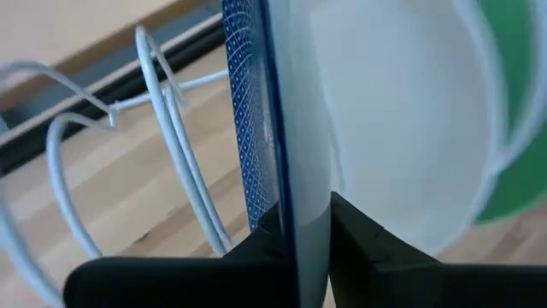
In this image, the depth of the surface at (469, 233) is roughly 31.1 cm.
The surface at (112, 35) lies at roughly 35.6 cm from the camera.
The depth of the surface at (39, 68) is 32.6 cm.
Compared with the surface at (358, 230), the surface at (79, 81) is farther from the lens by 27.0 cm.
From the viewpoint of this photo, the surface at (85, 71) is 34.4 cm away.
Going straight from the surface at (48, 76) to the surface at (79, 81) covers 3.3 cm.
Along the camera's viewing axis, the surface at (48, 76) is 33.0 cm out.
